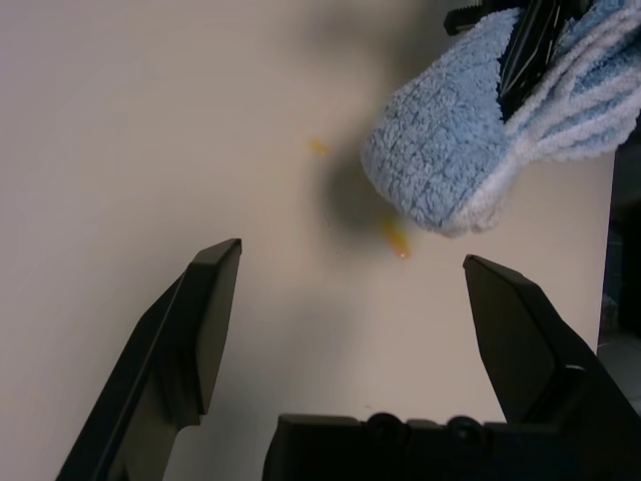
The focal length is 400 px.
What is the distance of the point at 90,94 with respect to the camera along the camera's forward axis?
0.282 metres

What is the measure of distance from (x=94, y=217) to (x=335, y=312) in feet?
0.549

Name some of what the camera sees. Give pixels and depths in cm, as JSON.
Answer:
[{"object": "rag", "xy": [451, 149], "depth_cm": 17.1}]

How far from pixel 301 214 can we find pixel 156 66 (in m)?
0.157

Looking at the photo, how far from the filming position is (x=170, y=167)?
26.9 centimetres

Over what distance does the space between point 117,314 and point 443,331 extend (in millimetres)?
199

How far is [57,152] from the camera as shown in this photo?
268 millimetres

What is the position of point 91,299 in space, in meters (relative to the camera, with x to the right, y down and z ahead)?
(-0.140, 0.034, 0.240)

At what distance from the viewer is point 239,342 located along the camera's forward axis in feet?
0.782

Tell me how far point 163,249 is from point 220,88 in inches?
4.95

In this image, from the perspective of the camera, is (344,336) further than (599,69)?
Yes

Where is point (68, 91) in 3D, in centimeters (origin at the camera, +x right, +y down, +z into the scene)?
(-18.1, -10.9, 28.2)

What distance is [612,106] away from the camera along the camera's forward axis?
176mm

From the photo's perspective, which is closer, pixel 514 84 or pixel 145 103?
pixel 514 84

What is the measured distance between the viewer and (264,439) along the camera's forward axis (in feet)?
0.727

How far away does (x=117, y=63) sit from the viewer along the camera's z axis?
289 millimetres

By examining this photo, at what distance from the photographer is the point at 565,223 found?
269 millimetres
